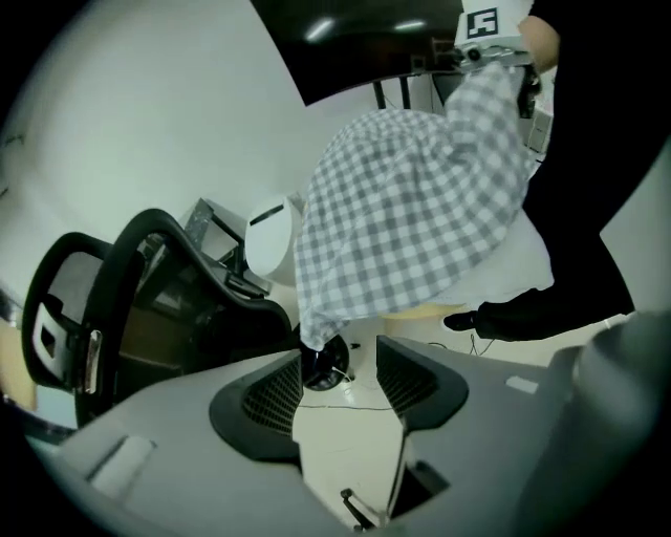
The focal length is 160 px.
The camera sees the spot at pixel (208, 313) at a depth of 32.7 centimetres.
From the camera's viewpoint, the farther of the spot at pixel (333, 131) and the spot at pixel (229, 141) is the spot at pixel (333, 131).
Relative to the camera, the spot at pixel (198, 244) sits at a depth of 76.2 centimetres.
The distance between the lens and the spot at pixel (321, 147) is 101.1 centimetres.
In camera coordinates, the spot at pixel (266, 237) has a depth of 96.2 centimetres.
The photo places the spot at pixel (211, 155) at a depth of 75.3 centimetres.
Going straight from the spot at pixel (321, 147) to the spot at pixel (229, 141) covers 64.1 centimetres.
